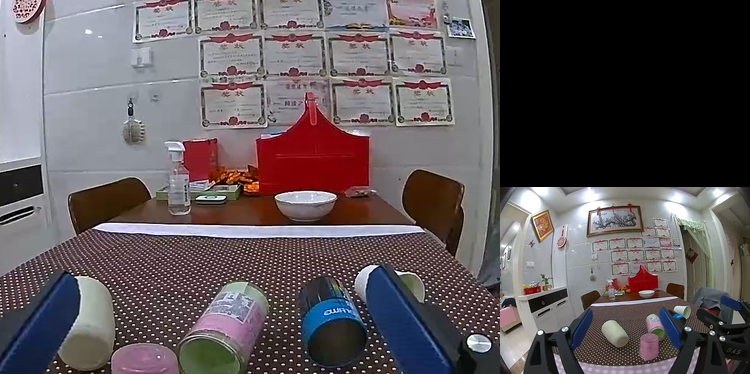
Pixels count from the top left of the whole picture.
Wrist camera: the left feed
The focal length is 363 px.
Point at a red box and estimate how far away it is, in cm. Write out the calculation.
Location: (313, 163)
Endpoints: (256, 145), (370, 142)
Apparent size = sqrt((370 - 256)^2 + (145 - 142)^2) = 114 px
True size ≈ 41.5 cm
Depth = focal length * true size / apparent size = 363 * 41.5 / 114 = 132.1 cm
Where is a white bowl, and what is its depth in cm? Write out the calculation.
Location: (304, 205)
Endpoints: (277, 206), (333, 206)
Apparent size = 333 - 277 = 56 px
True size ≈ 14.9 cm
Depth = focal length * true size / apparent size = 363 * 14.9 / 56 = 96.6 cm
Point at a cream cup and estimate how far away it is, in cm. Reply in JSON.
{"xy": [88, 323], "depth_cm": 33.2}
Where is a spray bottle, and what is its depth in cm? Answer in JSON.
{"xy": [179, 188], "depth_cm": 106.2}
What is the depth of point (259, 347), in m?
0.387
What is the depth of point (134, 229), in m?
0.892
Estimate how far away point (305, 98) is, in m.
1.308
